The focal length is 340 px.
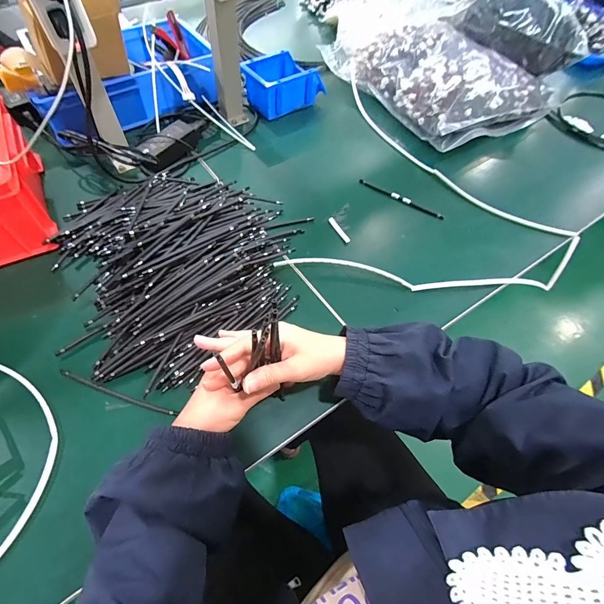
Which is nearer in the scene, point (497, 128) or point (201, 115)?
point (201, 115)

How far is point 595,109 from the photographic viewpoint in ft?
2.972

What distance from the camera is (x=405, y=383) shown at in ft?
1.125

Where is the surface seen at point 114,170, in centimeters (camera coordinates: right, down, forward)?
(-34.0, -23.5, 60.7)

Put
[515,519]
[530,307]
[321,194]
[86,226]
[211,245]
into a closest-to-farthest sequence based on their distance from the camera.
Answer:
[515,519] < [211,245] < [86,226] < [321,194] < [530,307]

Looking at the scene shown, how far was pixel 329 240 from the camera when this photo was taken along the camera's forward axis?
557mm

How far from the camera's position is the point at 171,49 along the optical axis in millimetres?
644

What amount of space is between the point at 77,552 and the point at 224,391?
212mm

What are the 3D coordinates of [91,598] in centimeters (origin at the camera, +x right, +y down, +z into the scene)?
(-16.6, 23.4, 24.4)

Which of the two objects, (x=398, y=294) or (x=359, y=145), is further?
(x=359, y=145)

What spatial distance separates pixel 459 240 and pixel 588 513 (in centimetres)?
45.4

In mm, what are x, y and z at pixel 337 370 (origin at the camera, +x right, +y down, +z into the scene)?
(36, 73, 353)

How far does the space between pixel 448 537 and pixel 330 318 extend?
28.7 cm

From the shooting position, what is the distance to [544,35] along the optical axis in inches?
28.37

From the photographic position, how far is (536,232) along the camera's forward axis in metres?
0.591

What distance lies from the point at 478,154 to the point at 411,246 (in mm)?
339

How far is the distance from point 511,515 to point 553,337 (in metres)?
1.501

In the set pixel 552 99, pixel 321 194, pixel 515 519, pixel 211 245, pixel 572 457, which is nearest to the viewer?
pixel 515 519

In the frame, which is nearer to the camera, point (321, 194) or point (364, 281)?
point (364, 281)

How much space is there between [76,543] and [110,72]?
0.715m

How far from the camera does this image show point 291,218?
572 mm

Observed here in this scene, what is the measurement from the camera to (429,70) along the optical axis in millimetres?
713

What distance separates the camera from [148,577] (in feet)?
0.831
